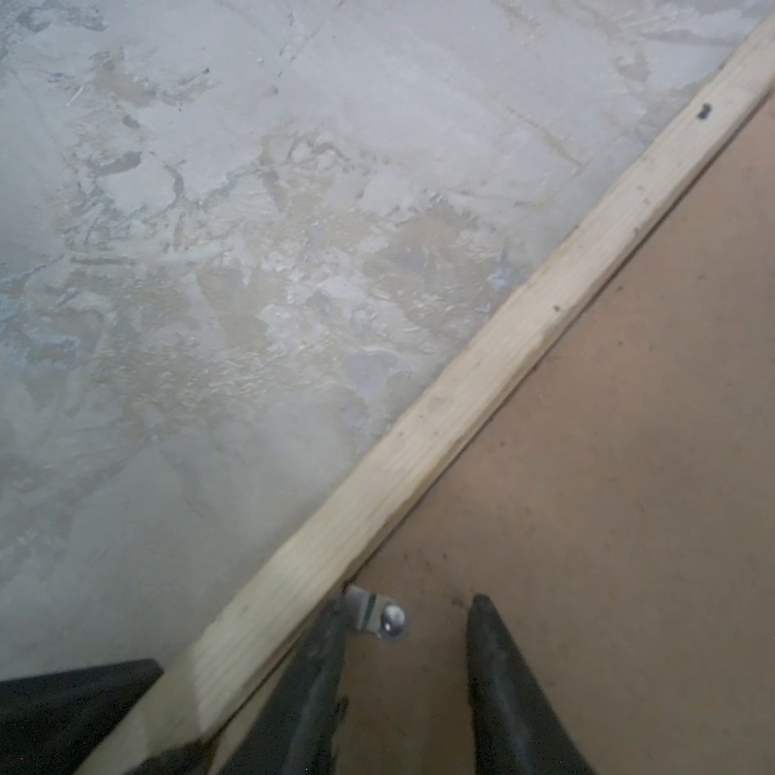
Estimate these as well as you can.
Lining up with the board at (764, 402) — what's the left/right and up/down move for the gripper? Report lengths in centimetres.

Needs 9.7 cm right and 3.1 cm up to point at the board at (764, 402).

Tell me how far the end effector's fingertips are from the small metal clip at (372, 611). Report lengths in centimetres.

Close to 1.4 cm.

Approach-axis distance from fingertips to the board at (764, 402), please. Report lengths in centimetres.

Approx. 3.8 cm.

